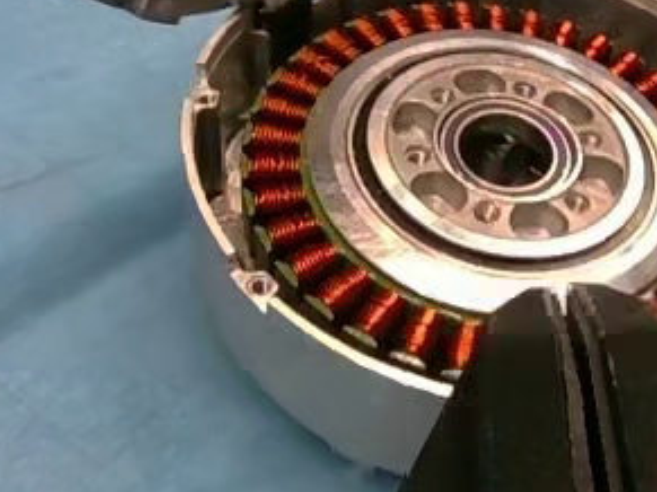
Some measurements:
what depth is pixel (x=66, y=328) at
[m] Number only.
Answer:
0.147
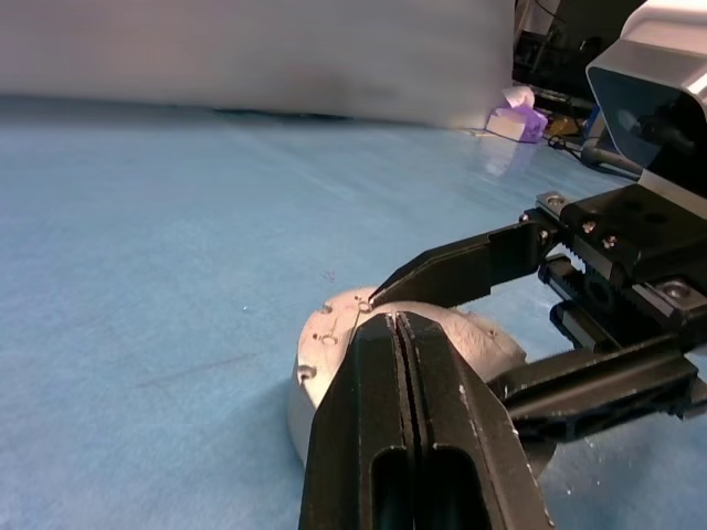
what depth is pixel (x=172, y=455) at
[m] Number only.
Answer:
0.139
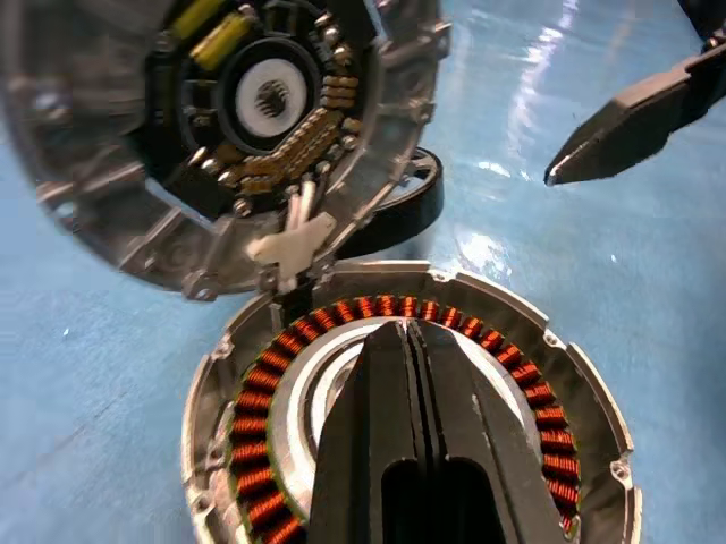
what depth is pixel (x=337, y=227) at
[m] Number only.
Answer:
0.120
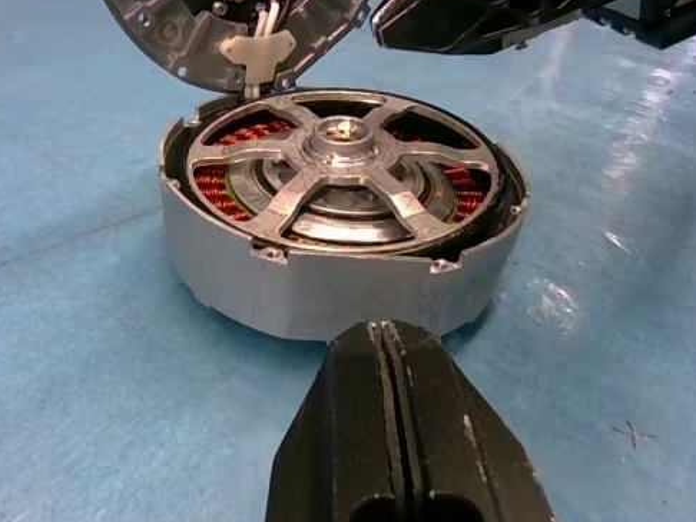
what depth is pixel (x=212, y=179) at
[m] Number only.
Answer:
0.146
